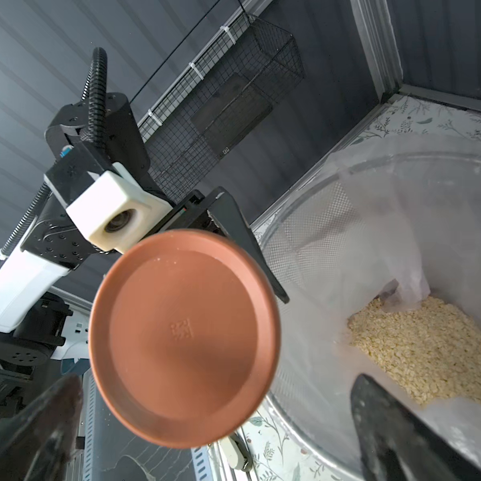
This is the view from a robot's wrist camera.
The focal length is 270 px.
- Would an on-camera flash light the plastic liner more strongly than the lid?
- No
- If you cropped inward from the left edge of this photo, which would be cut off first, the plastic liner or the lid?
- The lid
- Exchanging the lid with the plastic liner, does the lid travel toward the image's right or left side?
- Right
- If a cord tied at the lens exactly reached the plastic liner, would it be too short for the lid?
- No
- In a top-to-bottom list of what's in the photo, would the lid be placed after the plastic liner?
- Yes
